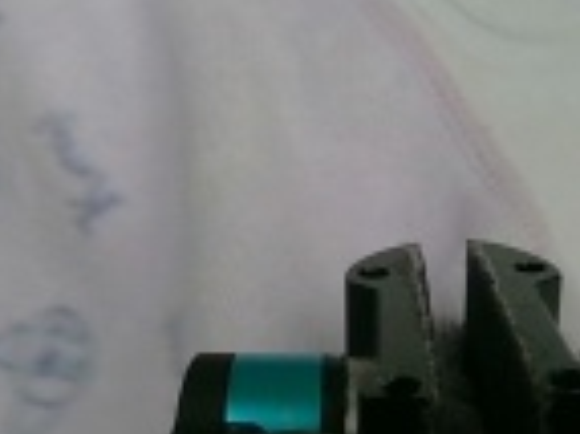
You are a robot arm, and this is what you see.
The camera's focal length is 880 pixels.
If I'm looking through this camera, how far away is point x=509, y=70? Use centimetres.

Around 21.4 centimetres

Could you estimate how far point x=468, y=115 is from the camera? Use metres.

Around 0.207 metres

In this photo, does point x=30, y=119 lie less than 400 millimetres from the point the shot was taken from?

Yes

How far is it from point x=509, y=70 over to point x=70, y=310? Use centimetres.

Around 11.7 centimetres

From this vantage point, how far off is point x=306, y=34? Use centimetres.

Around 22.6 centimetres

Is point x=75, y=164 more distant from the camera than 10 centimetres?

Yes

